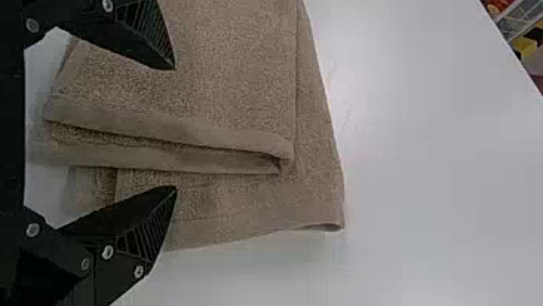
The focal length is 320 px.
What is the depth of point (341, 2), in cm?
39.8
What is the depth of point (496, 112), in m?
0.402
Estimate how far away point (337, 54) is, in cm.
34.6
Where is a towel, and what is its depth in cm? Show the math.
Location: (214, 128)
Endpoints: (45, 112), (321, 79)
Span in pixels = sqrt((321 - 45)^2 + (112 - 79)^2) = 278 px
Real span ≈ 19.9 cm
Depth = focal length * real span / span in pixels = 320 * 19.9 / 278 = 22.9 cm
